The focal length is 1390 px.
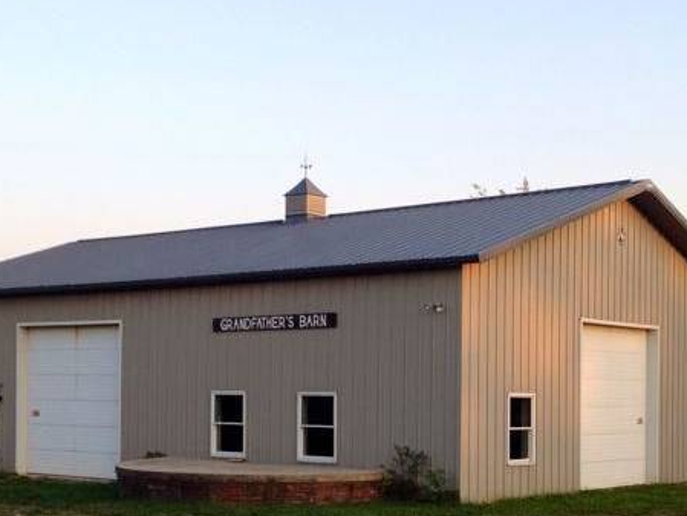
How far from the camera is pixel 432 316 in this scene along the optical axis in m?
20.8

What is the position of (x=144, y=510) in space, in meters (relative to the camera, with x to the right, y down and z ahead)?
(-2.76, 3.50, 19.35)

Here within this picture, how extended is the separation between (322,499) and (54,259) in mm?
12583

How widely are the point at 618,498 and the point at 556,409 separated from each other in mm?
1805

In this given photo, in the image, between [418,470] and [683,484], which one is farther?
[683,484]

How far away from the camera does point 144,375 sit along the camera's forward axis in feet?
81.3

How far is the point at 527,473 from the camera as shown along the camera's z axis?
71.5 feet

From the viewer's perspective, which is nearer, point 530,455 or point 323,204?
point 530,455

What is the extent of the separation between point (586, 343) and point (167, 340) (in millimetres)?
7265

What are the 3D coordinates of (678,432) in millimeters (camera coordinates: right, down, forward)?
(6308, 3283, 26287)

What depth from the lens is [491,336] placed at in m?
21.1

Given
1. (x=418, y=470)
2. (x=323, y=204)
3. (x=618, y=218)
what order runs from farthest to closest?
(x=323, y=204), (x=618, y=218), (x=418, y=470)

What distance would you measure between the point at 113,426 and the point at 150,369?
1512 millimetres

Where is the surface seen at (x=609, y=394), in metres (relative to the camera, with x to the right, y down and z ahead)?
(4.65, 2.38, 24.37)

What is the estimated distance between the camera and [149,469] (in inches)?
822

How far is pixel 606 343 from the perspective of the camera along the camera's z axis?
24.3 meters

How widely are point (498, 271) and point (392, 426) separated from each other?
9.37 ft

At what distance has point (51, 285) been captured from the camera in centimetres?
2614

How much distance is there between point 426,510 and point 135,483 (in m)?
4.62

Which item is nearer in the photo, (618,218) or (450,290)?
(450,290)

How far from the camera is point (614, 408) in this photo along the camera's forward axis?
2450 cm

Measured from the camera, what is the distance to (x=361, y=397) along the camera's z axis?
21.5 metres

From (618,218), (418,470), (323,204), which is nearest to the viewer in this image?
(418,470)
